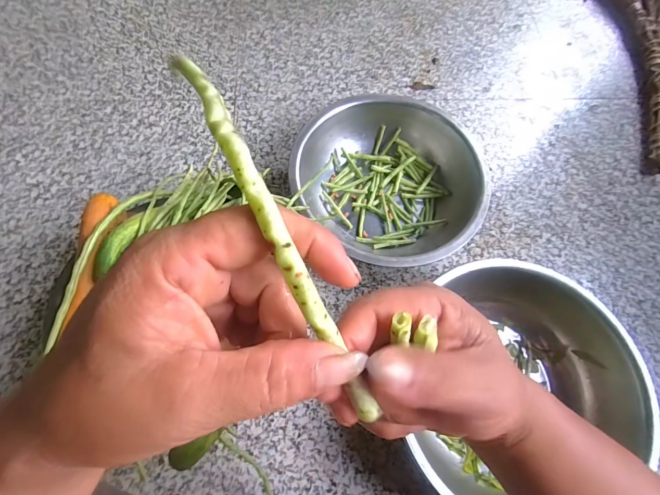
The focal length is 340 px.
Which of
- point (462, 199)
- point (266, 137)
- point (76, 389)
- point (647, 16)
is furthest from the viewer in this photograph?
point (647, 16)

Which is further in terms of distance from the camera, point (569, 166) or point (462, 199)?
point (569, 166)

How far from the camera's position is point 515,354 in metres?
0.615

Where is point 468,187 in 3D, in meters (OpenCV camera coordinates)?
(0.267, -0.117, 0.665)

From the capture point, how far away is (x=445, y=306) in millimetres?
158

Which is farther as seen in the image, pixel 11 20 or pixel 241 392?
pixel 11 20

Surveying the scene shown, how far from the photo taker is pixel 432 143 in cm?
71.6

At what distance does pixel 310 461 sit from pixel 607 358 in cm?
49.7

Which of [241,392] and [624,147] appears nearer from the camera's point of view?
[241,392]

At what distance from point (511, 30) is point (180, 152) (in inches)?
35.51

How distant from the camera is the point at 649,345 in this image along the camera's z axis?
0.627 metres

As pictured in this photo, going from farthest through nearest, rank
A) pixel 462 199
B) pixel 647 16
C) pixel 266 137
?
pixel 647 16 → pixel 266 137 → pixel 462 199

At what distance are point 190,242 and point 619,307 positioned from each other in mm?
819

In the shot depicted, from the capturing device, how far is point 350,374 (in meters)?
0.118

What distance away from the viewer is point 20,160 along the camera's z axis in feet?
2.366

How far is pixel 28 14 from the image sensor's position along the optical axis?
2.932 feet

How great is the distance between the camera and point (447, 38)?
0.896 metres

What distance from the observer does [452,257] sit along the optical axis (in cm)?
68.1

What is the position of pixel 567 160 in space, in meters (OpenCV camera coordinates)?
(0.536, -0.198, 0.776)

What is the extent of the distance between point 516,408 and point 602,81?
41.22 inches

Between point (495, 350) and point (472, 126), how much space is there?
0.764 metres

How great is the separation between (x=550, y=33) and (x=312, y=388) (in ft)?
3.861

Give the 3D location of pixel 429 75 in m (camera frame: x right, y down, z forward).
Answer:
(0.244, -0.423, 0.848)
